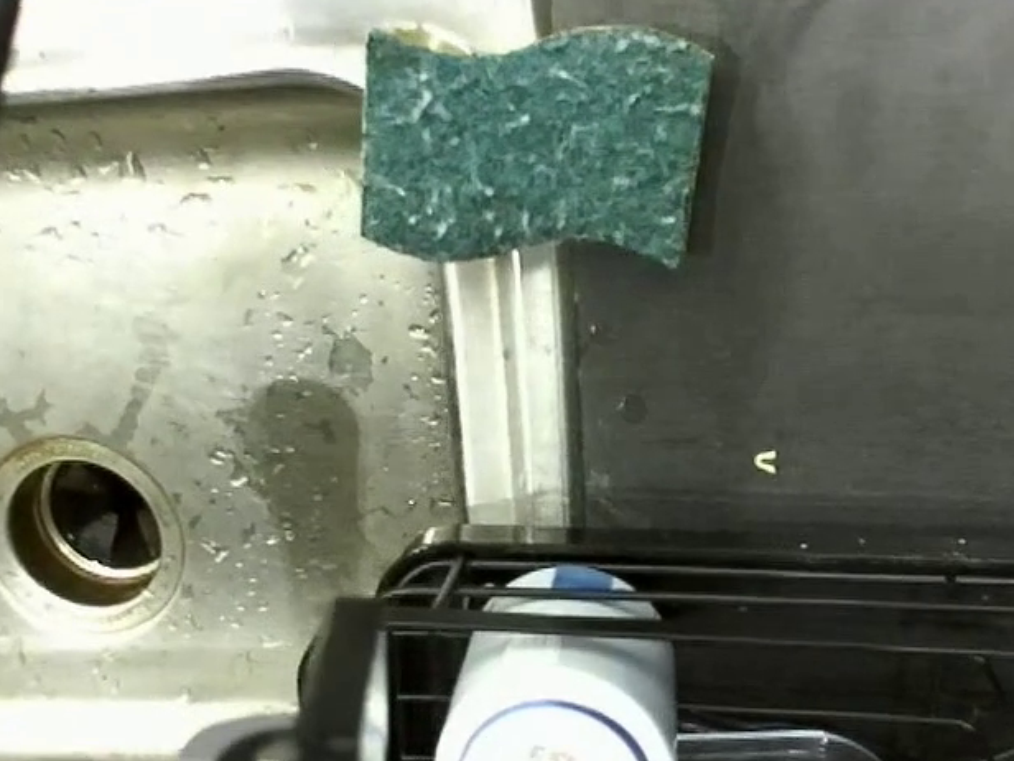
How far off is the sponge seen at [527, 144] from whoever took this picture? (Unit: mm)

Roughly 389 mm from the viewpoint.

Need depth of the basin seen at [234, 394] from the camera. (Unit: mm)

That's 611 mm.

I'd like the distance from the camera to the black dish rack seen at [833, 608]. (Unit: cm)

41 cm, roughly.

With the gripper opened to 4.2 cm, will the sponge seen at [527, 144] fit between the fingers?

nope

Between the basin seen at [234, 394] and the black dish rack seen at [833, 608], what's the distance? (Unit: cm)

The distance is about 33 cm.

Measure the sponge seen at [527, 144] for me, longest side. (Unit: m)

Roughly 0.11 m.

